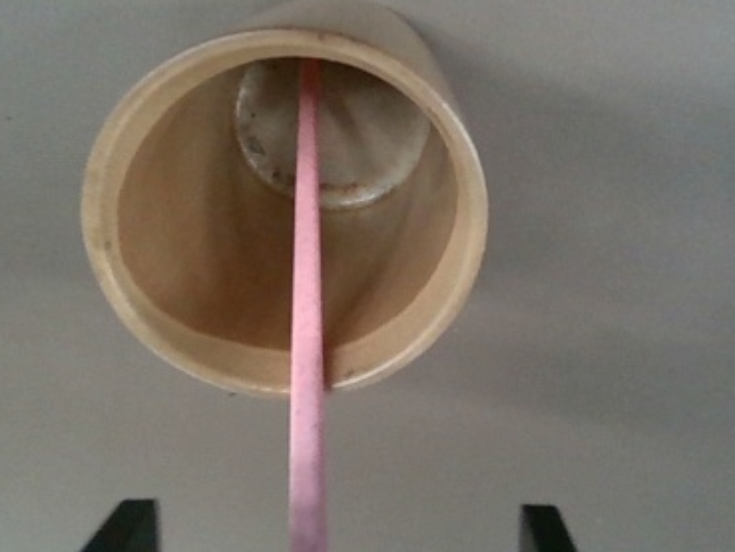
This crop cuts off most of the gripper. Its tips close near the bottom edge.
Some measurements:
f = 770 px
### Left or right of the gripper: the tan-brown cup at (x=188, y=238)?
Left.

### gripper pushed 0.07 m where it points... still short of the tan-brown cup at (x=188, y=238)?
Nope.

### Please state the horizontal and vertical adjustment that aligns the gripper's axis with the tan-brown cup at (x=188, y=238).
0.042 m left; 0.059 m up.

